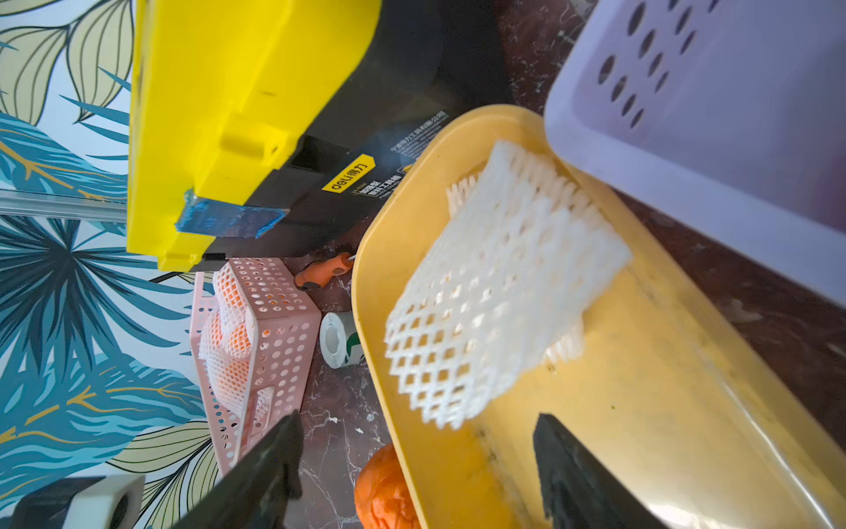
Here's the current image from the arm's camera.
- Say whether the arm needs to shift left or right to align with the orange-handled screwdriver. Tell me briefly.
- I'd say left.
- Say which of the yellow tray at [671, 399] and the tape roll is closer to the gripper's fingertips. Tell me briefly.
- That's the yellow tray.
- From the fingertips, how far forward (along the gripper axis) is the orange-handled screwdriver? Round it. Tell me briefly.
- 0.23 meters or so.
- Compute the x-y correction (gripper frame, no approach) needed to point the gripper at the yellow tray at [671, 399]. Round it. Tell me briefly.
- Shift 0.12 meters right and 0.03 meters down.
